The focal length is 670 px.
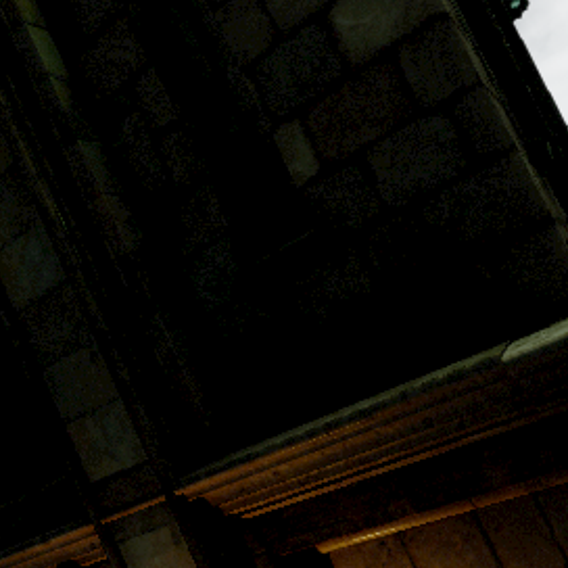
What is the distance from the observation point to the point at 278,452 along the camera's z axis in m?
2.82

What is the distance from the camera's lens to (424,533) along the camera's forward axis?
306 centimetres

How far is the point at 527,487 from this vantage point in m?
2.86

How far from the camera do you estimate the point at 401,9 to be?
9.43ft

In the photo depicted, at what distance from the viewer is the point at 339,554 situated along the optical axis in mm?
3244

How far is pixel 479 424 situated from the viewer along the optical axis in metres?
2.65

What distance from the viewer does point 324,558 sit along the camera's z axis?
10.8ft

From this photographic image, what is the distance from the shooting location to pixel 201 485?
9.88 feet
